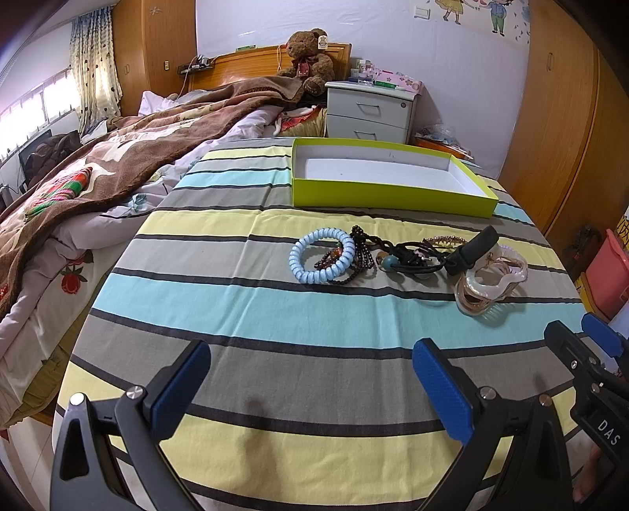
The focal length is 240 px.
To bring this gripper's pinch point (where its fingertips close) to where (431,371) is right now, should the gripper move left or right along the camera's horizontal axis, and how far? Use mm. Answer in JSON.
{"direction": "right", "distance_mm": 53}

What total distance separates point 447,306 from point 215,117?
1.034m

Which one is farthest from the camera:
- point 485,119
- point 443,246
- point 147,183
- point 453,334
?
point 485,119

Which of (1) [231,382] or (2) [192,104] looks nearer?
(1) [231,382]

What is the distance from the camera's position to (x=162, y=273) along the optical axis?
0.191m

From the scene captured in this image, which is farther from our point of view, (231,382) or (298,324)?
(298,324)

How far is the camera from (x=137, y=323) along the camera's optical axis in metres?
0.155

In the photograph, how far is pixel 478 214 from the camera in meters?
0.263

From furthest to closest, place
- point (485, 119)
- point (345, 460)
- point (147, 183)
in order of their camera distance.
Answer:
1. point (485, 119)
2. point (147, 183)
3. point (345, 460)

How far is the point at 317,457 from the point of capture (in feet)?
0.340

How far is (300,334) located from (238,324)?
4.5cm

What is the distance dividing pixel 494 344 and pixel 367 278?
12.4 centimetres

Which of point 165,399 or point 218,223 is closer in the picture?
point 165,399

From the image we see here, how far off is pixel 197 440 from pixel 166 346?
0.235 ft

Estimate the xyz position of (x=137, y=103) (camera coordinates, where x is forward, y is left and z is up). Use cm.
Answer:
(131.7, 153.5, 147.3)

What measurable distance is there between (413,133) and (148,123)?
5.200 feet

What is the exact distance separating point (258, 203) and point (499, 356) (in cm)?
28.2

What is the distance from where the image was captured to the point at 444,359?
0.089m

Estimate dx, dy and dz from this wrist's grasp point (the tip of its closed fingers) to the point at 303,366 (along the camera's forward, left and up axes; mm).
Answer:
(12, 5, -26)

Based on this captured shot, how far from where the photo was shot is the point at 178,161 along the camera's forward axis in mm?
510

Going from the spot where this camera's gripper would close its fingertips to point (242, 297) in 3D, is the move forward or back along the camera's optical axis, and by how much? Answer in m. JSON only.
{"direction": "forward", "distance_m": 0.047}

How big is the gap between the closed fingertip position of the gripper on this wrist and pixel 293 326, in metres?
0.035

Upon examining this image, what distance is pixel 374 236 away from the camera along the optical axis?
21.9cm

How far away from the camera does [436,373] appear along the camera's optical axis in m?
0.086

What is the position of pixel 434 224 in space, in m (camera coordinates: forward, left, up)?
(0.247, -0.141, 0.052)

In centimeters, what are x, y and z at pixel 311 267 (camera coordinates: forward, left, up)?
(20.0, 0.0, 0.2)

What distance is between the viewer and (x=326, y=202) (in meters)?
0.253
